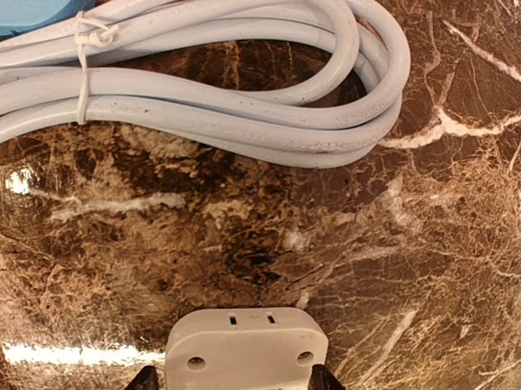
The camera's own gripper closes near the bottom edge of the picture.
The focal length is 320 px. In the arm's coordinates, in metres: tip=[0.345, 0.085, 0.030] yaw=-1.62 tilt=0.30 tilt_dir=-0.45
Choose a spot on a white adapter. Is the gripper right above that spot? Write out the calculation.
White adapter: at (239, 363)
Spot straight below the gripper: (233, 379)
Offset right in the picture ~ 0.002 m
Offset up in the picture ~ 0.007 m
Picture right, in the arm's axes = (cos(yaw), sin(yaw)) = (cos(-1.62), sin(-1.62)) = (-0.049, -0.999)
Picture up, in the arm's axes = (-sin(yaw), cos(yaw)) = (0.999, -0.049)
Move = offset right * picture right + offset up * picture up = 0.002 * (-0.049, -0.999) + 0.007 * (0.999, -0.049) = (0.007, -0.002) m
Target = tip + move = (0.345, 0.085) + (0.007, -0.002) = (0.352, 0.083) m
Length of the move = sqrt(0.007**2 + (-0.002)**2) = 0.007 m
Lined up (within 0.02 m)? 0.007 < 0.02, so yes
